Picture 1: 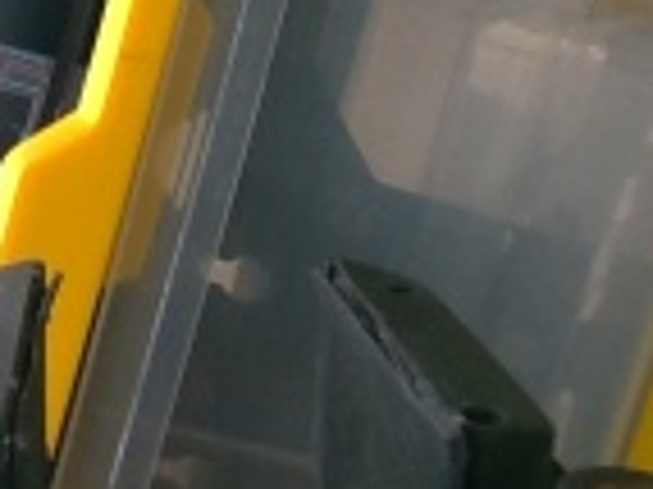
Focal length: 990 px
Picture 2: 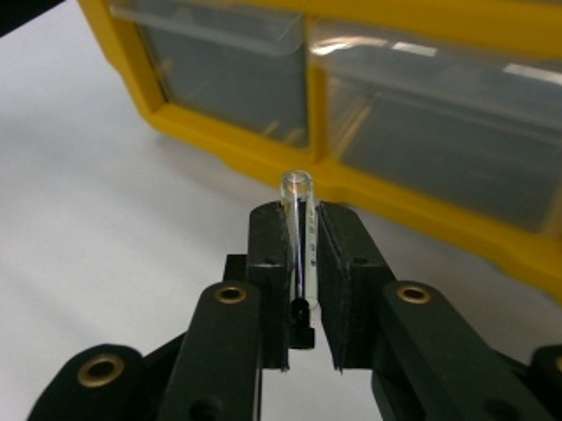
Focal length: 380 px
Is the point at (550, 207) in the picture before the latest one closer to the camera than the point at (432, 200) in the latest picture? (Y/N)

Y

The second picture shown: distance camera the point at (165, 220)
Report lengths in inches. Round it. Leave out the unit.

9

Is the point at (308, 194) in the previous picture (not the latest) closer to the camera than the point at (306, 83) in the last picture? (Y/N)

Y

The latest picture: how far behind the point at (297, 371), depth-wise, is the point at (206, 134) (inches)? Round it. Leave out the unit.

3

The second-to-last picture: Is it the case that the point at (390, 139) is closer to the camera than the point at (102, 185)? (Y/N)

N

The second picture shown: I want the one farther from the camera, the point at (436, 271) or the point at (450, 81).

point at (436, 271)

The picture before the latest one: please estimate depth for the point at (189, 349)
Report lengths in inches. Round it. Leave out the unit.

5

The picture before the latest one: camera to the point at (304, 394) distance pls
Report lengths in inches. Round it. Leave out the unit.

6

